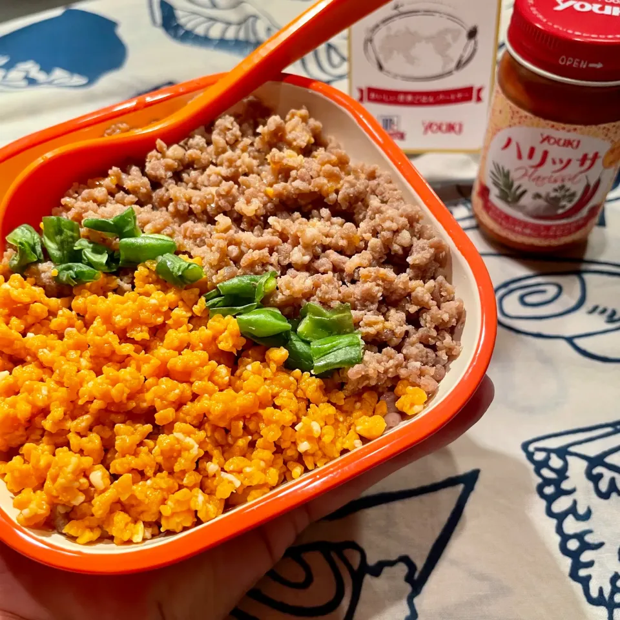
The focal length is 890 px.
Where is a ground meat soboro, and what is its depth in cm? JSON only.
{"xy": [298, 232], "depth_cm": 27.7}
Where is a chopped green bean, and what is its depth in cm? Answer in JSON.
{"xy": [249, 286], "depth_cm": 26.9}
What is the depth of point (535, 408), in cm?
33.6
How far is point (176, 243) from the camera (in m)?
0.28
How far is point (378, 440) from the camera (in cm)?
25.9
